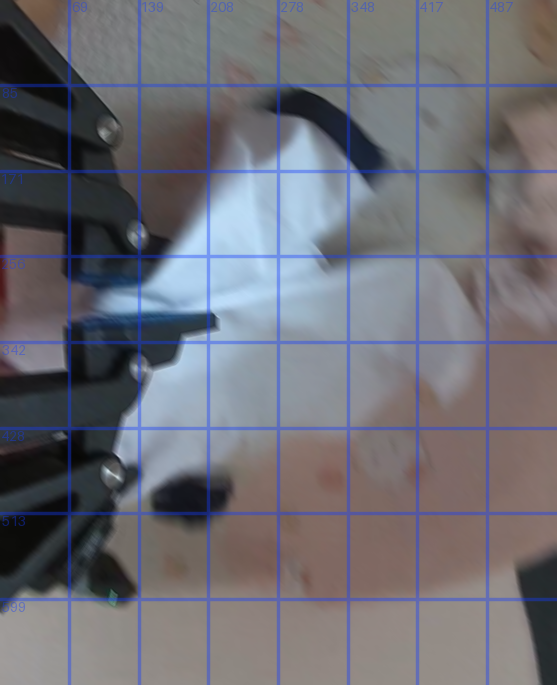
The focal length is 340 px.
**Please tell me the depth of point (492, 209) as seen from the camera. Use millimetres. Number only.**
251

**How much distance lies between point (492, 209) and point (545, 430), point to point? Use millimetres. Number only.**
366

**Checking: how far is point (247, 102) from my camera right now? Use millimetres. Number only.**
147

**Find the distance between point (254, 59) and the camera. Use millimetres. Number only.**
128

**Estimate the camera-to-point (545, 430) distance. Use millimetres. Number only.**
395

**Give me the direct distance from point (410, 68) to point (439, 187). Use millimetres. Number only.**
100

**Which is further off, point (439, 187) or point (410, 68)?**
point (439, 187)

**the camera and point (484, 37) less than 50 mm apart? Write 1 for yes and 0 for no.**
0

